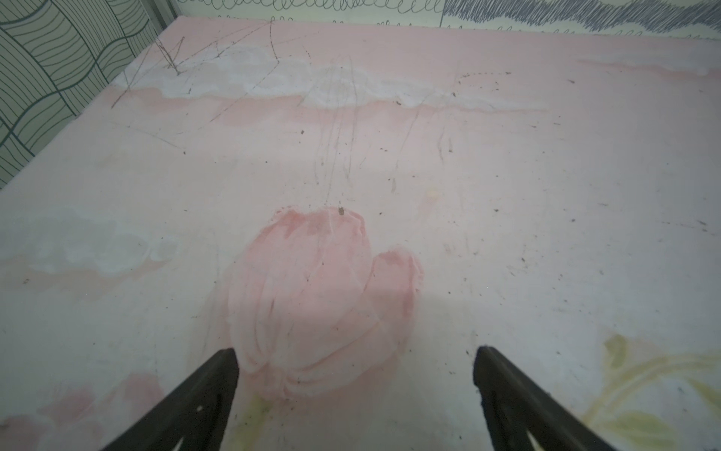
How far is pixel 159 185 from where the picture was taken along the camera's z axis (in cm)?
19.8

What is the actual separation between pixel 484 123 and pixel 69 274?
32.8cm

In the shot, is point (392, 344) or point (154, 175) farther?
point (154, 175)

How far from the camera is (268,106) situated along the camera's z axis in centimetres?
24.9

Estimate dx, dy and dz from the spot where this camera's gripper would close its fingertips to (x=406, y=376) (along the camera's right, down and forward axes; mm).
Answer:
(25, 23, 32)

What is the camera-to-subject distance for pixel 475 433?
115 millimetres

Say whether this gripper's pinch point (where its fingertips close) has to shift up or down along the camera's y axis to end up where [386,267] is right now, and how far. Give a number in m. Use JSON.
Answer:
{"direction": "up", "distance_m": 0.023}

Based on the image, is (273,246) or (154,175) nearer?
(273,246)

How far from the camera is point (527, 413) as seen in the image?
69mm

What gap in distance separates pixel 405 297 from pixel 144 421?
0.118 m

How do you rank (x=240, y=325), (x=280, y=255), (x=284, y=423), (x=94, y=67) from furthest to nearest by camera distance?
(x=94, y=67), (x=280, y=255), (x=240, y=325), (x=284, y=423)

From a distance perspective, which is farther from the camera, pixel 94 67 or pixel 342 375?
pixel 94 67

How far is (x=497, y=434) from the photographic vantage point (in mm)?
83

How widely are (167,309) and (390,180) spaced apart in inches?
6.46

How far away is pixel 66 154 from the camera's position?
22.0 centimetres

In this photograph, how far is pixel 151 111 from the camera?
25.0cm

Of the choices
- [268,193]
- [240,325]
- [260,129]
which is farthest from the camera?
[260,129]

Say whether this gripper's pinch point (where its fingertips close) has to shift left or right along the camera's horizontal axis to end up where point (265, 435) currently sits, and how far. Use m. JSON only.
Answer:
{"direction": "left", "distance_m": 0.042}

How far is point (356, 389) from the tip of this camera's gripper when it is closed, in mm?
40

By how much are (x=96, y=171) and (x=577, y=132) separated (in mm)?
409

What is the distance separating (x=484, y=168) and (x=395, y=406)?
167 millimetres

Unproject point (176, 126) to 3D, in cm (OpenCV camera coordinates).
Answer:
(-16.9, -8.3, 23.7)

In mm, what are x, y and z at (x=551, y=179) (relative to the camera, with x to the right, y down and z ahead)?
(149, -29, 193)

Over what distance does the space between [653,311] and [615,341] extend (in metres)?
0.033

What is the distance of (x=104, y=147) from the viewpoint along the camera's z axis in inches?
8.80

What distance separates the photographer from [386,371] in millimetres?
129

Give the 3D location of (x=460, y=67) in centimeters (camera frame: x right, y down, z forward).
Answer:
(11.6, -16.0, 28.1)
